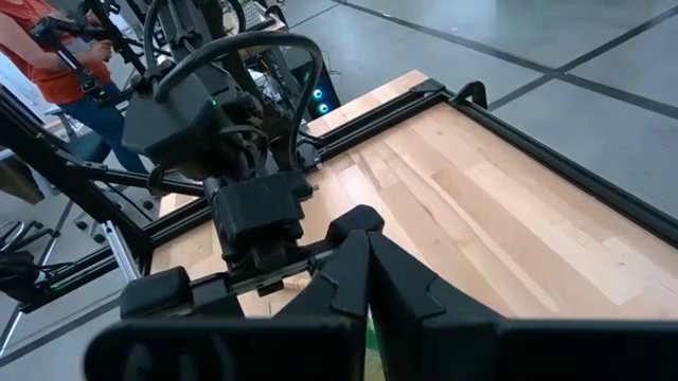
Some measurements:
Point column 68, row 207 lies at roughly 2.87 m from the camera.
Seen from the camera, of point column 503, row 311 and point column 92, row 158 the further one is point column 92, row 158.
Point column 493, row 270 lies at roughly 0.44 m from the camera.
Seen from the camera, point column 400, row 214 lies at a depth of 0.56 m.
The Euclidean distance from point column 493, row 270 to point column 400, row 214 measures 0.17 m.
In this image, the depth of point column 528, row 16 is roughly 2.61 m.
